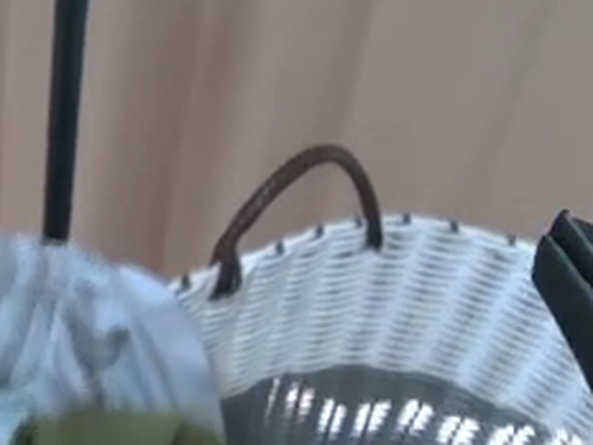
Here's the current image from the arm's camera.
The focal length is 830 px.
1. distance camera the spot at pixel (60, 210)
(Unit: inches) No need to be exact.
28 inches.
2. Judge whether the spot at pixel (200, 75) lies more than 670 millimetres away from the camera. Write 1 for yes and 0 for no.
1
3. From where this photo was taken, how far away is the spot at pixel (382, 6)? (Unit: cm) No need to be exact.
86 centimetres.
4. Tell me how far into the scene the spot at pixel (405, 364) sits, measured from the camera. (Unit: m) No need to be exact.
0.67 metres.
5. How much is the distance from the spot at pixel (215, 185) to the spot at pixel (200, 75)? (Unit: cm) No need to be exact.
14 centimetres.
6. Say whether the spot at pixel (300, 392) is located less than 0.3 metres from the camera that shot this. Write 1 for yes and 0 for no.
0
